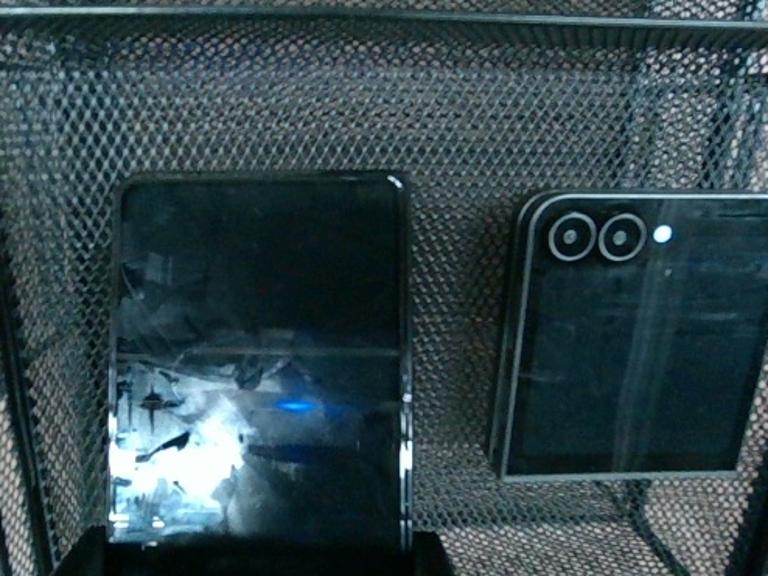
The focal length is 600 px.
spatial distance the long slim black phone at (x=261, y=364) to the small square black folded phone at (x=645, y=340)	10 cm
estimated width of the small square black folded phone at (x=645, y=340)	7 cm
the small square black folded phone at (x=645, y=340) distance from viewpoint	16 cm
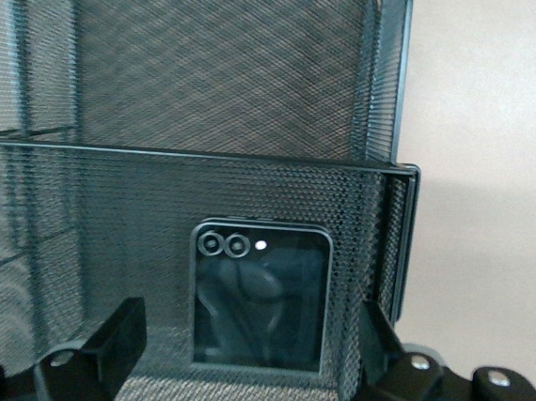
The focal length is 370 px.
estimated width of the folded phone at (x=260, y=297)	7 cm
the folded phone at (x=260, y=297) distance from viewpoint	19 cm
